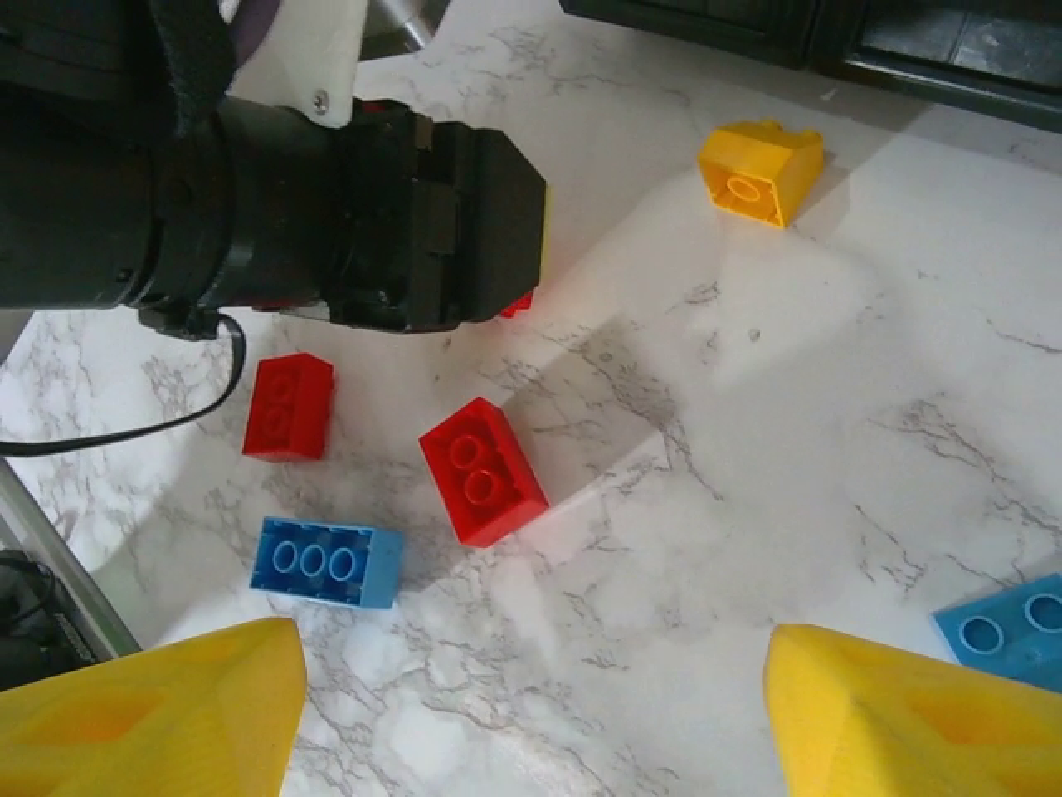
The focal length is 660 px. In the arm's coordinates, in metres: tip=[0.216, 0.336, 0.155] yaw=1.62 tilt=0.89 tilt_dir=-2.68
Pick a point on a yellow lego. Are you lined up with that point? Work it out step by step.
Yellow lego: at (760, 170)
Going straight down, the gripper lands at: (728, 656)
Offset right in the image ≈ 0.034 m
Offset up in the image ≈ 0.154 m
Image right, in the arm's axes = (cos(yaw), sin(yaw)) = (cos(1.62), sin(1.62)) = (-0.049, 0.999)
Image up, in the arm's axes = (-sin(yaw), cos(yaw)) = (-0.999, -0.049)
Move = offset right × image right + offset up × image up = 0.034 × (-0.049, 0.999) + 0.154 × (-0.999, -0.049) = (-0.156, 0.026) m
New position = tip + move = (0.216, 0.336) + (-0.156, 0.026) = (0.060, 0.362) m
Length of the move = √((-0.156)² + 0.026²) = 0.158 m
Lined up (within 0.02 m)? 0.158 ≥ 0.02, so no
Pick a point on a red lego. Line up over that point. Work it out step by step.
Red lego: at (485, 477)
Going straight down, the gripper lands at: (728, 656)
Offset right in the image ≈ -0.079 m
Offset up in the image ≈ 0.063 m
Image right, in the arm's axes = (cos(yaw), sin(yaw)) = (cos(1.62), sin(1.62)) = (-0.049, 0.999)
Image up, in the arm's axes = (-sin(yaw), cos(yaw)) = (-0.999, -0.049)
Move = offset right × image right + offset up × image up = -0.079 × (-0.049, 0.999) + 0.063 × (-0.999, -0.049) = (-0.059, -0.082) m
New position = tip + move = (0.216, 0.336) + (-0.059, -0.082) = (0.157, 0.254) m
Length of the move = √((-0.059)² + (-0.082)²) = 0.101 m
Already lined up (within 0.02 m)? 0.101 ≥ 0.02, so no
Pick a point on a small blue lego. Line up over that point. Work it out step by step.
Small blue lego: at (344, 565)
Going straight down, the gripper lands at: (728, 656)
Offset right in the image ≈ -0.146 m
Offset up in the image ≈ 0.034 m
Image right, in the arm's axes = (cos(yaw), sin(yaw)) = (cos(1.62), sin(1.62)) = (-0.049, 0.999)
Image up, in the arm's axes = (-sin(yaw), cos(yaw)) = (-0.999, -0.049)
Move = offset right × image right + offset up × image up = -0.146 × (-0.049, 0.999) + 0.034 × (-0.999, -0.049) = (-0.027, -0.148) m
New position = tip + move = (0.216, 0.336) + (-0.027, -0.148) = (0.189, 0.188) m
Length of the move = √((-0.027)² + (-0.148)²) = 0.150 m
Already lined up (within 0.02 m)? 0.150 ≥ 0.02, so no
